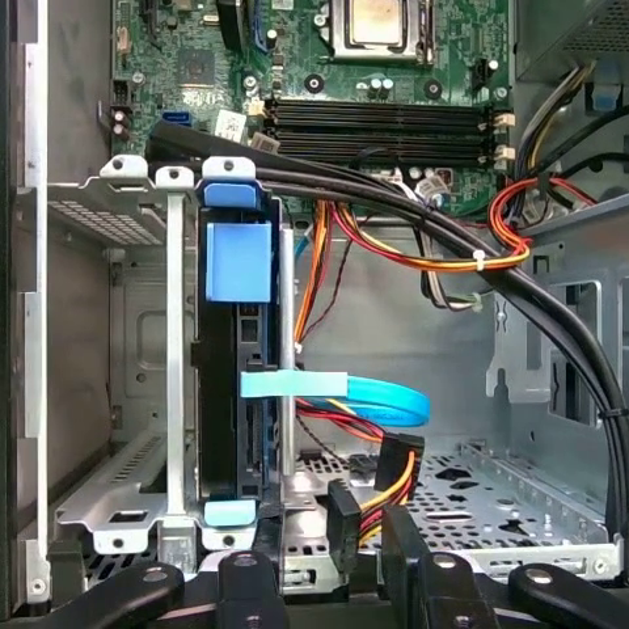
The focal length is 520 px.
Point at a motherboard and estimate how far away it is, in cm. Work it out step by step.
Position in the image: (392, 85)
Edge pixels: (110, 108), (505, 108)
Size in the image = 505 - 110 = 395 px
Physical size ~ 24.0 cm
Distance from the camera = focal length * physical size / size in the image = 520 * 24.0 / 395 = 31.6 cm
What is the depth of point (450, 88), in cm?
32.4
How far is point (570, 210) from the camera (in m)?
0.322
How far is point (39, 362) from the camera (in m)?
0.157
